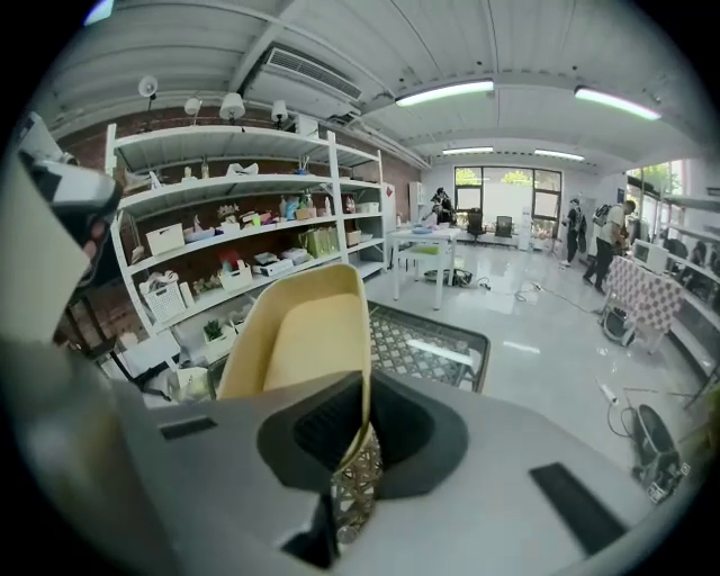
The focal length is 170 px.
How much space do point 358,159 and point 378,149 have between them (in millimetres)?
1590

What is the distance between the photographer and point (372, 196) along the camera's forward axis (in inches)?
102.77

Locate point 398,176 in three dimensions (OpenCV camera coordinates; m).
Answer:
(0.883, -2.961, 4.000)

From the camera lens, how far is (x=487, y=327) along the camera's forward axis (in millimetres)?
1397

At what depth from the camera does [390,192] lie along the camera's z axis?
2727mm

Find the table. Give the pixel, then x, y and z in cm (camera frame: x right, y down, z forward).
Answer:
(425, 344), at (17.4, 16.7, 46.2)

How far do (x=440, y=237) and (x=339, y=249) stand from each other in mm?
1145

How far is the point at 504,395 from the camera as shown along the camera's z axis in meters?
0.806

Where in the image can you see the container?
(298, 332)

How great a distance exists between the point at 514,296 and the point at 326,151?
118.02 inches

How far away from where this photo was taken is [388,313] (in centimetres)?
62.0

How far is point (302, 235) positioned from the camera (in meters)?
1.733

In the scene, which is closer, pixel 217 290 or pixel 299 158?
pixel 217 290

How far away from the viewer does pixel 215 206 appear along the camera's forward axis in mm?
1275

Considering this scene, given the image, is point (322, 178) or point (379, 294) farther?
point (379, 294)

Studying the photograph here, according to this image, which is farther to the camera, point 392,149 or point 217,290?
point 392,149

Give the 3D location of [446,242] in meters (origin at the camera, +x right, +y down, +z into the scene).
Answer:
(0.771, -0.430, 1.510)

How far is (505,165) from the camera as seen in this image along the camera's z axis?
11.701ft

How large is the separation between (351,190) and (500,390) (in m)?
3.105
